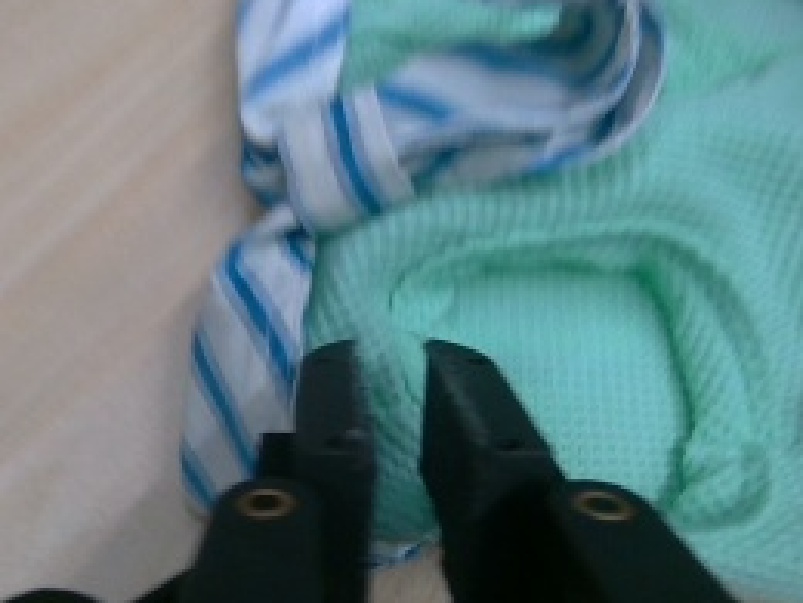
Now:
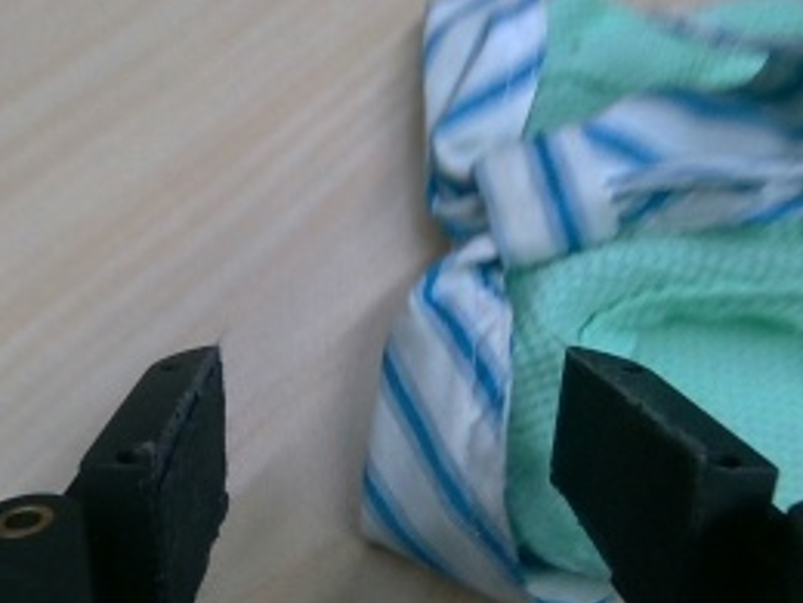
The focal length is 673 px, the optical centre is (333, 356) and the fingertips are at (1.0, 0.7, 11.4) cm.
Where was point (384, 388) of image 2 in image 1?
[194, 368]
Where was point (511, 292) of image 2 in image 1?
[317, 258]
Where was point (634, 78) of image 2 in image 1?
[439, 33]
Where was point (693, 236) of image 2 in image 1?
[487, 188]
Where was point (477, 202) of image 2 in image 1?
[280, 170]
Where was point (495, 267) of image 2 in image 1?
[300, 235]
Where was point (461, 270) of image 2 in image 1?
[267, 240]
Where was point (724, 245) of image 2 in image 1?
[516, 195]
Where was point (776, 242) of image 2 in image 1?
[565, 188]
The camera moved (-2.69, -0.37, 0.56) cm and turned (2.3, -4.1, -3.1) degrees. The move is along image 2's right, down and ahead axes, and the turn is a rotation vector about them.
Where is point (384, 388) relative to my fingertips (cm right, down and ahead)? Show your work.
Match in image 1: (194, 368)
Lens distortion: small
With the camera's turn undone = (194, 368) rotated by (-2.3, 4.1, 3.1) degrees = (242, 389)
Shift in x = 242 - 384 = -142 px
Pixels from centre = 242 - 333 = -91 px
Depth = (focal length × move right - pixels from centre × move ahead) / shift = (673 × (-2.69) - (-91) × 0.56) / (-142) = (-1810.37 - (-50.96)) / (-142) = -1759.41 / (-142) = 12.4 cm
Right of the camera = (x - centre x) × depth / focal length = (384 - 333) × 12.4 / 673 = 0.9 cm
Down from the camera = (y - centre y) × depth / focal length = (388 - 356) × 12.4 / 673 = 0.6 cm
Offset = (right, down, depth) - fingertips = (0.9, 0.6, 12.4) - (1.0, 0.7, 11.4) = (-0.1, -0.1, 1.0) cm
Between the fingers? maybe
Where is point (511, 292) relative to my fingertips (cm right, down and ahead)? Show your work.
Match in image 1: (317, 258)
Lens distortion: small
With the camera's turn undone = (317, 258) rotated by (-2.3, 4.1, 3.1) degrees = (370, 286)
Shift in x = 370 - 511 = -141 px
Pixels from centre = 370 - 333 = 37 px
Depth = (focal length × move right - pixels from centre × move ahead) / shift = (673 × (-2.69) - 37 × 0.56) / (-141) = (-1810.37 - 20.72) / (-141) = -1831.09 / (-141) = 13.0 cm
Right of the camera = (x - centre x) × depth / focal length = (511 - 333) × 13.0 / 673 = 3.4 cm
Down from the camera = (y - centre y) × depth / focal length = (292 - 356) × 13.0 / 673 = -1.2 cm
Offset = (right, down, depth) - fingertips = (3.4, -1.2, 13.0) - (1.0, 0.7, 11.4) = (2.4, -1.9, 1.6) cm
Between the fingers? no
